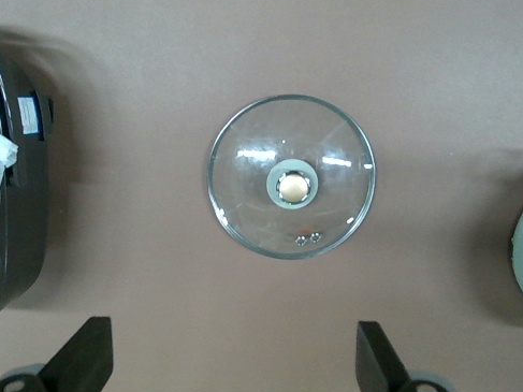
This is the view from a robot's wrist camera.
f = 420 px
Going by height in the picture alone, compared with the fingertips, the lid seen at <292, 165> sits higher.
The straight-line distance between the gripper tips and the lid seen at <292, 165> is 41.0 cm.
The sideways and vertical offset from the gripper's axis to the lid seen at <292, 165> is 5.2 cm to the right and 5.4 cm up.
